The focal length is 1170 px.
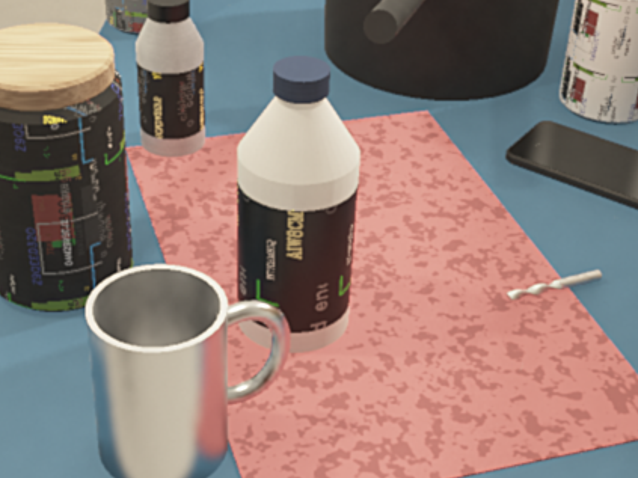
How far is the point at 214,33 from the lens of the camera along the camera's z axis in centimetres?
102.9

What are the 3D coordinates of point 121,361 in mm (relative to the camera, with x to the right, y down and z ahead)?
(-92, 57, 540)

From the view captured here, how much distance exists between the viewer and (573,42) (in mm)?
908

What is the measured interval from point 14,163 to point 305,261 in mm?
168

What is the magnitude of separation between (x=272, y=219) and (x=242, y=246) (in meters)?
0.038

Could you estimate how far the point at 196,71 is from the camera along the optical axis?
0.824 meters

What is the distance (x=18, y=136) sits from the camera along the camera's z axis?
625 millimetres

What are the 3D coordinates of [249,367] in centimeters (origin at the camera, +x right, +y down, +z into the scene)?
(-4.0, 7.3, 66.6)

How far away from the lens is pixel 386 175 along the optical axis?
843 millimetres

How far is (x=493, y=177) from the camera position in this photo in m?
0.850

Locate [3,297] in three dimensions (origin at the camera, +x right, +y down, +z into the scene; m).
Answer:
(-0.190, 0.035, 0.701)

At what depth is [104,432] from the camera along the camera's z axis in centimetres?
57.8

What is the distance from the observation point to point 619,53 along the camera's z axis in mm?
883

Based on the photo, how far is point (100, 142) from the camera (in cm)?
64.8
